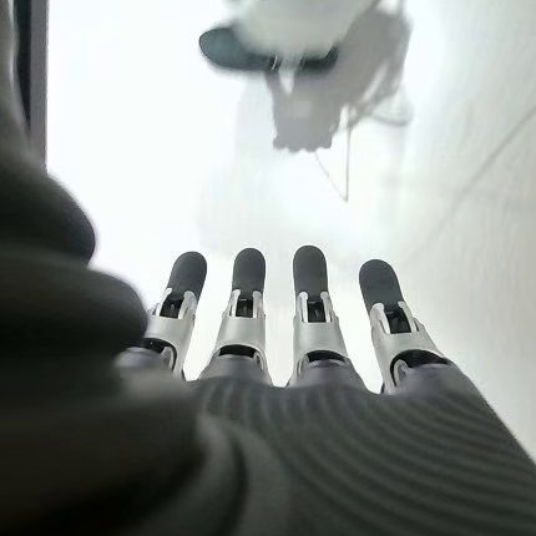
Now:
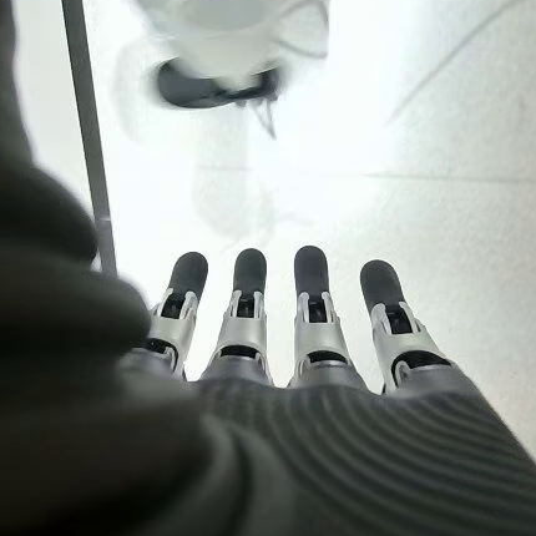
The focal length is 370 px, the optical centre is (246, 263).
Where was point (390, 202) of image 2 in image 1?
[305, 188]
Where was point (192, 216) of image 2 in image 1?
[103, 169]
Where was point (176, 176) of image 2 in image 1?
[91, 123]
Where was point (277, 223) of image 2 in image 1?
[188, 192]
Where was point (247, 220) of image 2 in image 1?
[158, 182]
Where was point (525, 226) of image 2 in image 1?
[441, 237]
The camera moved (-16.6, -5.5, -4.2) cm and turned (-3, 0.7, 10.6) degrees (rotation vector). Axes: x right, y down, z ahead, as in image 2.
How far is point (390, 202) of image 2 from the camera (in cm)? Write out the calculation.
Same point in image 1: (305, 188)
Lens distortion: small
Without the rotation = (305, 188) rotated by (3, -0.7, -10.6) degrees = (284, 159)
Disparity in x = 284 - 390 = -106 px
Pixels from centre = 284 - 246 = 38 px
Depth = (focal length * move right - pixels from centre * move ahead) / disparity = (370 * (-16.6) - 38 * (-4.2)) / (-106) = (-6142 - (-159.6)) / (-106) = -5982.4 / (-106) = 56.4 cm
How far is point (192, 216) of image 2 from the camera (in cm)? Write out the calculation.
Same point in image 1: (103, 169)
Lens distortion: small
Without the rotation = (103, 169) rotated by (3, -0.7, -10.6) degrees = (79, 177)
Disparity in x = 79 - 192 = -113 px
Pixels from centre = 79 - 246 = -167 px
Depth = (focal length * move right - pixels from centre * move ahead) / disparity = (370 * (-16.6) - (-167) * (-4.2)) / (-113) = (-6142 - 701.4) / (-113) = -6843.4 / (-113) = 60.6 cm
